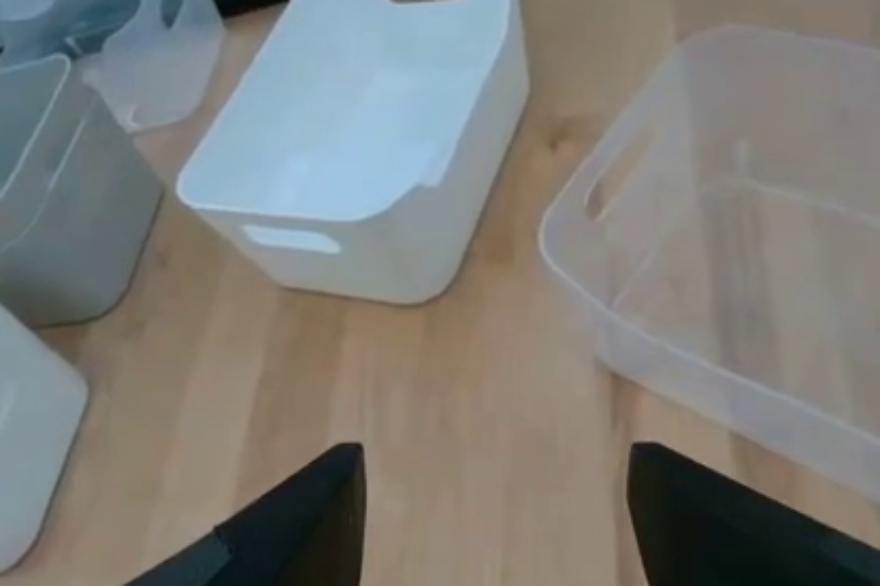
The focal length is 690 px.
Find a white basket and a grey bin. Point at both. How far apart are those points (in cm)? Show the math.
White basket: at (827, 233), depth ≈ 31.7 cm
Grey bin: at (24, 173), depth ≈ 37.7 cm
Gap across the image ≈ 41.0 cm
Depth gap = 37.7 − 31.7 = 6.0 cm
Total distance = √(gap across the image² + depth gap²) = √(41.0² + 6.0²) = 41.4 cm
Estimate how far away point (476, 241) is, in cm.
38.3
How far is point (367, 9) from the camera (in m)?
0.434
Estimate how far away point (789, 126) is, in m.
0.325
